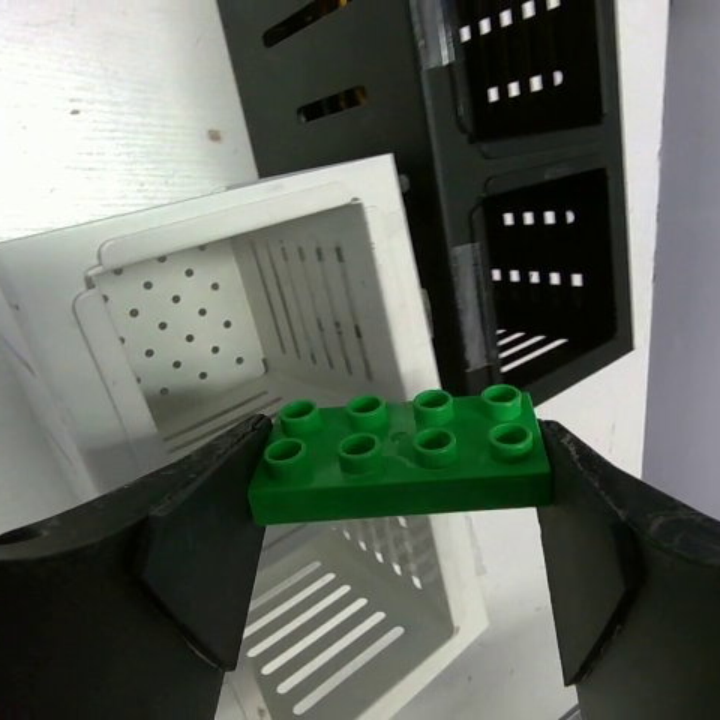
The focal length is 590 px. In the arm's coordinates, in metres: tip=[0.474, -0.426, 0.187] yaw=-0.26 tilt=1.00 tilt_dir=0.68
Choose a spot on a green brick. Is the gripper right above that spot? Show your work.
Green brick: at (399, 450)
Where the gripper would land: (404, 432)
Gap right in the picture ~ -0.013 m
Gap up in the picture ~ 0.001 m
Picture right, in the arm's axes = (cos(yaw), sin(yaw)) = (cos(-0.26), sin(-0.26)) = (0.966, -0.257)
Picture up, in the arm's axes = (-sin(yaw), cos(yaw)) = (0.257, 0.966)
Move = gap right * picture right + gap up * picture up = -0.013 * (0.966, -0.257) + 0.001 * (0.257, 0.966) = (-0.012, 0.004) m
Target = tip + move = (0.474, -0.426) + (-0.012, 0.004) = (0.462, -0.422) m
Distance to move = sqrt((-0.012)**2 + 0.004**2) = 0.013 m
Lined up (within 0.02 m)? 0.013 < 0.02, so yes
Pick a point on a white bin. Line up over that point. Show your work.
White bin: at (182, 338)
Where the gripper would land: (404, 432)
Gap right in the picture ~ -0.004 m
Gap up in the picture ~ 0.014 m
Picture right, in the arm's axes = (cos(yaw), sin(yaw)) = (cos(-0.26), sin(-0.26)) = (0.966, -0.257)
Picture up, in the arm's axes = (-sin(yaw), cos(yaw)) = (0.257, 0.966)
Move = gap right * picture right + gap up * picture up = -0.004 * (0.966, -0.257) + 0.014 * (0.257, 0.966) = (0.000, 0.015) m
Target = tip + move = (0.474, -0.426) + (0.000, 0.015) = (0.474, -0.411) m
Distance to move = sqrt(0.000**2 + 0.015**2) = 0.015 m
Lined up to begin with (within 0.02 m)? 0.015 < 0.02, so yes
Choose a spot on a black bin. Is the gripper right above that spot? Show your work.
Black bin: at (452, 225)
Where the gripper would land: (404, 432)
Gap right in the picture ~ 0.047 m
Gap up in the picture ~ 0.057 m
Picture right, in the arm's axes = (cos(yaw), sin(yaw)) = (cos(-0.26), sin(-0.26)) = (0.966, -0.257)
Picture up, in the arm's axes = (-sin(yaw), cos(yaw)) = (0.257, 0.966)
Move = gap right * picture right + gap up * picture up = 0.047 * (0.966, -0.257) + 0.057 * (0.257, 0.966) = (0.060, 0.043) m
Target = tip + move = (0.474, -0.426) + (0.060, 0.043) = (0.534, -0.383) m
Distance to move = sqrt(0.060**2 + 0.043**2) = 0.074 m
Lined up (within 0.02 m)? 0.074 >= 0.02, so no
